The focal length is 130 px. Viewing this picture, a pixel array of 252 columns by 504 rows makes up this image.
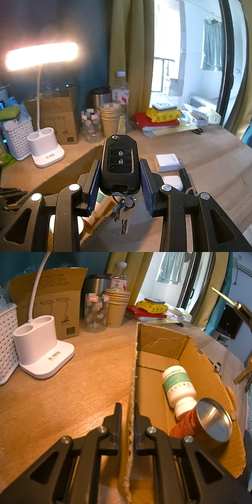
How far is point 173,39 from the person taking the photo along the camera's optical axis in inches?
72.00

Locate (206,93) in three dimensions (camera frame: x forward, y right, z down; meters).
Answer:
(2.173, 1.561, -0.640)

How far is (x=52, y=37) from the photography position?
33.8 cm

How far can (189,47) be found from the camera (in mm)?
1837

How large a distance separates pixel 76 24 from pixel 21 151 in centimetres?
46.4

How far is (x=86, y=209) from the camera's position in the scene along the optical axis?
6.4 centimetres

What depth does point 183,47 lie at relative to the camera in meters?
1.856

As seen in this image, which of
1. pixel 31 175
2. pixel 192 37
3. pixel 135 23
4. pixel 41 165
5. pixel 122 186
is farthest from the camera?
pixel 192 37

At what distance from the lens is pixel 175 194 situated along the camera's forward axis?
0.070 m

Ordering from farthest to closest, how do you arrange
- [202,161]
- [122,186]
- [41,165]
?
[202,161]
[41,165]
[122,186]

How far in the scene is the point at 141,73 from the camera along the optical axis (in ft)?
1.622

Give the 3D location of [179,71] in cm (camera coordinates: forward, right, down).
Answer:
(207.5, 95.7, -97.5)

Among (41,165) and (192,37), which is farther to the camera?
(192,37)

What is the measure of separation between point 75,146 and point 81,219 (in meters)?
0.298

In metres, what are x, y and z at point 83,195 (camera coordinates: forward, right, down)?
(0.071, -0.026, 0.043)

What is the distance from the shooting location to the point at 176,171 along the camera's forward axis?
1.034 feet

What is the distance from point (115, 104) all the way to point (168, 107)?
0.679 feet

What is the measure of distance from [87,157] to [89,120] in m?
0.146

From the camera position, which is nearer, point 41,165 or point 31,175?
point 31,175

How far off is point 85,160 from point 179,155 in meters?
0.275

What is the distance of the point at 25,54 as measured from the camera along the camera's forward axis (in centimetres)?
15.2

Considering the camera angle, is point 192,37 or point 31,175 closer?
point 31,175

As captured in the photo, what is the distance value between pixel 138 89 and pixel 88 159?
0.363 m
